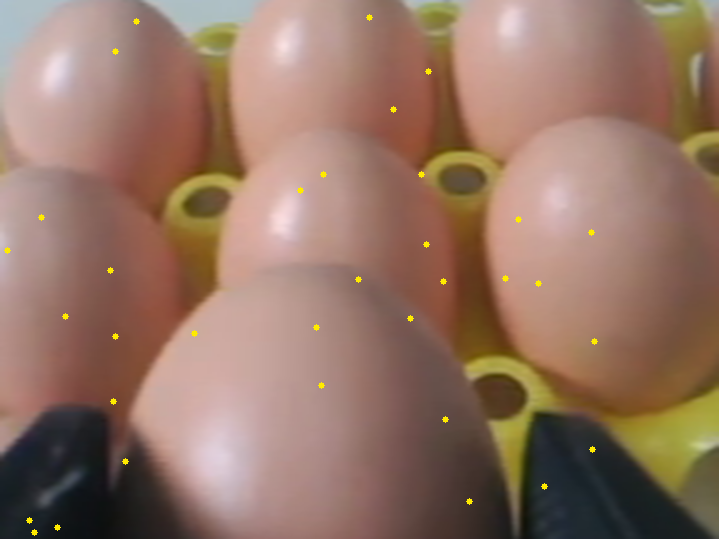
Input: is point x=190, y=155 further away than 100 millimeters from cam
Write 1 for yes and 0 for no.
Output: 1
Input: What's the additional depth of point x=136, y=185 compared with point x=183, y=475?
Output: 122 millimeters
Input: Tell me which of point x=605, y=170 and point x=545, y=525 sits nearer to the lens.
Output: point x=545, y=525
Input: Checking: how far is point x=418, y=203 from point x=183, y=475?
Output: 102 millimeters
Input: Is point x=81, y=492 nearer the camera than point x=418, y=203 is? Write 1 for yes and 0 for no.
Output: 1
